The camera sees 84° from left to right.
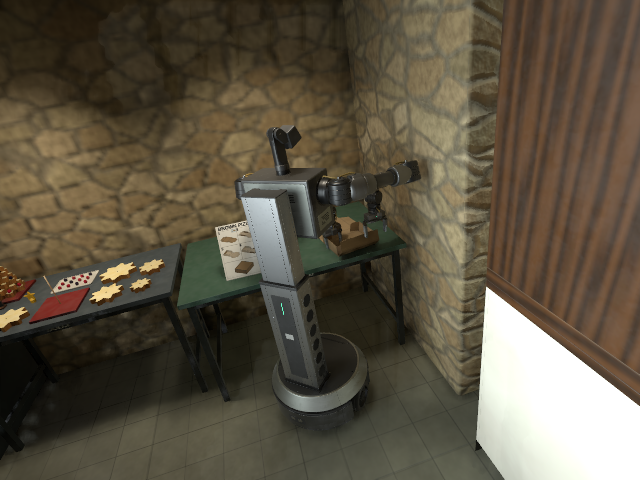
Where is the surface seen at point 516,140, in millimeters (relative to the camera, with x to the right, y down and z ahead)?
(533, -270, 971)

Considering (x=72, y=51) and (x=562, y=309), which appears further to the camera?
(x=72, y=51)

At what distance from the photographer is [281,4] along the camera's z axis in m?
2.08

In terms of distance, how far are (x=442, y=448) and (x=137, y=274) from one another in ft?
6.33

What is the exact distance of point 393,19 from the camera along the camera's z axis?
5.339 feet

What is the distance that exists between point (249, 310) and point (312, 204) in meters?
1.65

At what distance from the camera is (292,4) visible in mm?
2099

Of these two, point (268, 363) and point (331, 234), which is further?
point (268, 363)

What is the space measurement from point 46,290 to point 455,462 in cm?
245.5

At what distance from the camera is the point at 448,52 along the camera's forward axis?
51.59 inches

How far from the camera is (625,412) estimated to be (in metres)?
0.86

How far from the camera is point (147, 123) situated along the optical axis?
215.7 cm

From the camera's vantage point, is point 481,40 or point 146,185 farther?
point 146,185

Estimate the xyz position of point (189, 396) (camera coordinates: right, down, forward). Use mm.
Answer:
(-836, 1003, 2294)

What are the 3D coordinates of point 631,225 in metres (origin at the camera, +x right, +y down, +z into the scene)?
(0.636, -0.030, 0.731)

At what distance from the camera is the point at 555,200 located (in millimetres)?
897

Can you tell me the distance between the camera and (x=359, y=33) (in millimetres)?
2025

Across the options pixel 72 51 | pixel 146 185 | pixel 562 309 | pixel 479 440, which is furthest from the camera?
pixel 146 185

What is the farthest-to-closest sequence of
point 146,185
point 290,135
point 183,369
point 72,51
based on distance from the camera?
1. point 183,369
2. point 146,185
3. point 72,51
4. point 290,135

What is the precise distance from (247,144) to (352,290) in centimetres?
146.5

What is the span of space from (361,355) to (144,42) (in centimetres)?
214.9

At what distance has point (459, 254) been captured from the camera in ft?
5.22

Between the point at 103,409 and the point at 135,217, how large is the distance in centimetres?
125.6
